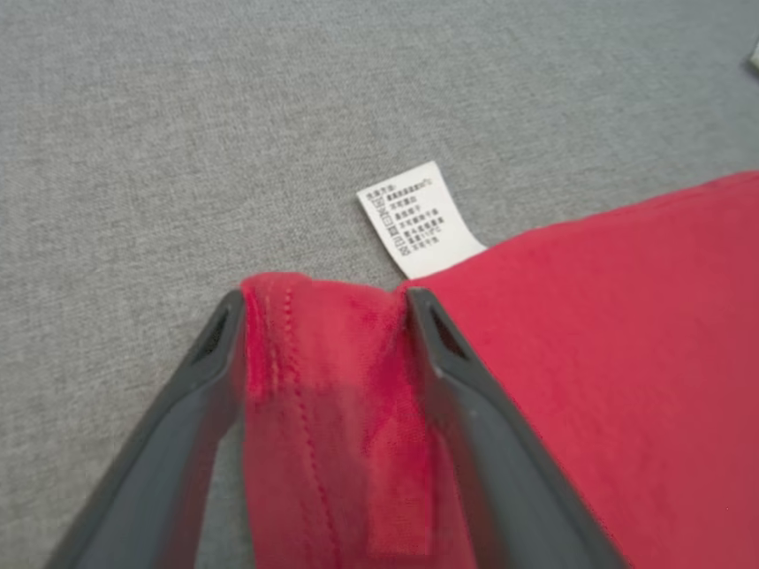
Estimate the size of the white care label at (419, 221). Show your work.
True span: about 3.1 cm
Edge pixels: (393, 176), (446, 267)
Span in pixels = sqrt((446 - 393)^2 + (267 - 176)^2) = 105 px
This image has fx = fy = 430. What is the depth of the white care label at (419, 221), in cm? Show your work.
Depth = focal length * true span / span in pixels = 430 * 3.1 / 105 = 12.7 cm
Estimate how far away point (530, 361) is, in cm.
10.9
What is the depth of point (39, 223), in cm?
10.9
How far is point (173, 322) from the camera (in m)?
0.103
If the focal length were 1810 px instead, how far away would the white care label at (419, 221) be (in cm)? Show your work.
Depth = focal length * true span / span in pixels = 1810 * 3.1 / 105 = 53.4 cm
